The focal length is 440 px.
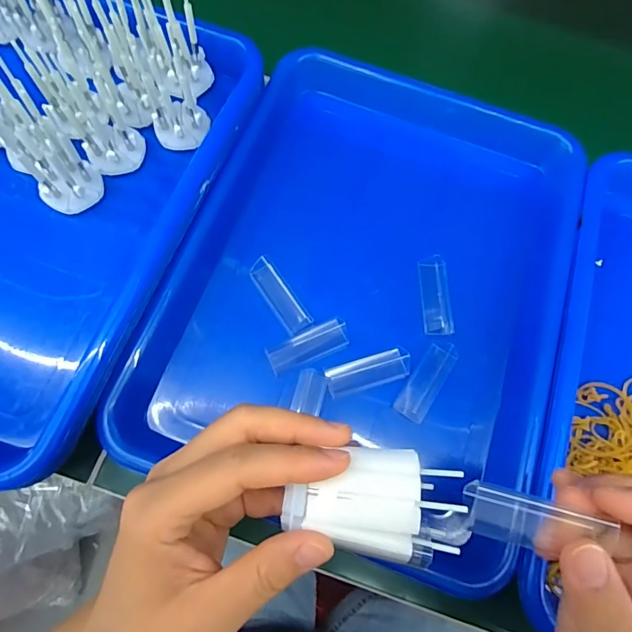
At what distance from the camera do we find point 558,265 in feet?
0.977

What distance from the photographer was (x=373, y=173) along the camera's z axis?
13.59 inches

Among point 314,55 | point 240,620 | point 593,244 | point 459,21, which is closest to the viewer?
point 240,620

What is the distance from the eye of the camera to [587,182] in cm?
32.1

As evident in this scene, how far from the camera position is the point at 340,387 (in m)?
0.284

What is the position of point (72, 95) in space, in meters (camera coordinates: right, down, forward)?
(-0.160, -0.145, 0.289)

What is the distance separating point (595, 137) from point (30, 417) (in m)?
1.569

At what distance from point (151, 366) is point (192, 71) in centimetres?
21.3

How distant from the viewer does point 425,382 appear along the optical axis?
11.31 inches

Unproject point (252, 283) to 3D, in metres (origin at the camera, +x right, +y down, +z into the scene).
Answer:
(-0.044, -0.023, 0.305)

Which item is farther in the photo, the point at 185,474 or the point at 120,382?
the point at 120,382

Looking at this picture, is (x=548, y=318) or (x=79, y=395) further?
(x=548, y=318)

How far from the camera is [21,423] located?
246 millimetres

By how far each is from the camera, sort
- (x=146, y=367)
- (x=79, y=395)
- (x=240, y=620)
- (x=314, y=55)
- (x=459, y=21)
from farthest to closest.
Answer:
(x=459, y=21), (x=314, y=55), (x=146, y=367), (x=79, y=395), (x=240, y=620)

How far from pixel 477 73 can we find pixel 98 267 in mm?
1644

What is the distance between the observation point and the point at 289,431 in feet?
0.633

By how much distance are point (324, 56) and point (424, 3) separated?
61.83 inches

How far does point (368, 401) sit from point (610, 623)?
0.512ft

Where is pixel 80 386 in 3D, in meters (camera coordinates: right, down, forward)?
(-0.127, 0.038, 0.235)

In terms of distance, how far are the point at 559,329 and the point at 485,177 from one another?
0.131 m

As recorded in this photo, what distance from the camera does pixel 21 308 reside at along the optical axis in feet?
0.889

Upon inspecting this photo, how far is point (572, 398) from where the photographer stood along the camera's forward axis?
26.2 cm

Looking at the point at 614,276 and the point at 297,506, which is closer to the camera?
the point at 297,506
